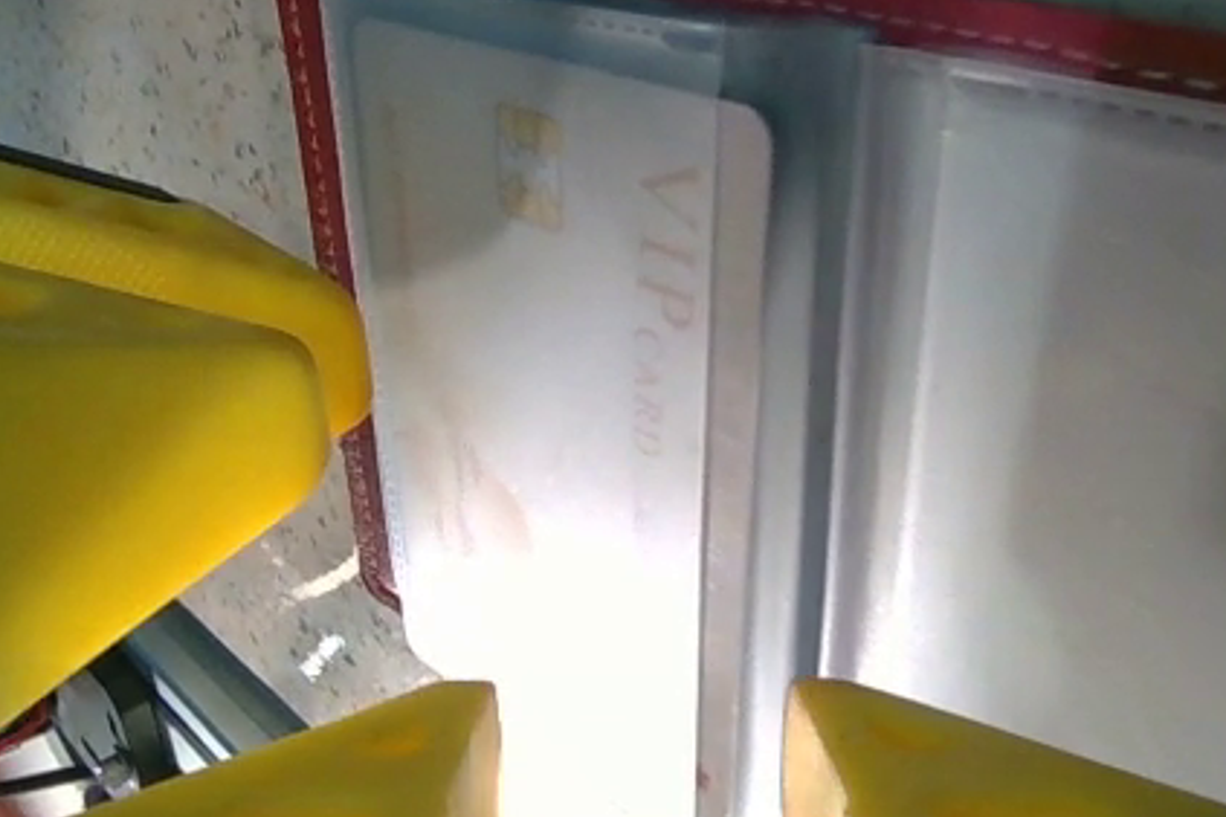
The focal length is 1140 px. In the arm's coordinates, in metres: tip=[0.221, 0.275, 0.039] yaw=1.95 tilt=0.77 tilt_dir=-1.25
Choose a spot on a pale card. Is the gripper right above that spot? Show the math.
Pale card: pixel (563, 334)
Spot straight below the gripper: (784, 625)
Error right in the picture: about -0.027 m
Error up in the picture: about 0.022 m
Picture right, in the arm's axes = (cos(yaw), sin(yaw)) = (cos(1.95), sin(1.95)) = (-0.370, 0.929)
Picture up, in the arm's axes = (-sin(yaw), cos(yaw)) = (-0.929, -0.370)
Move = error right * picture right + error up * picture up = -0.027 * (-0.370, 0.929) + 0.022 * (-0.929, -0.370) = (-0.010, -0.033) m
Target = tip + move = (0.221, 0.275) + (-0.010, -0.033) = (0.211, 0.242) m
Length of the move = sqrt((-0.010)^2 + (-0.033)^2) = 0.034 m
Lined up (within 0.02 m)? 0.034 >= 0.02, so no
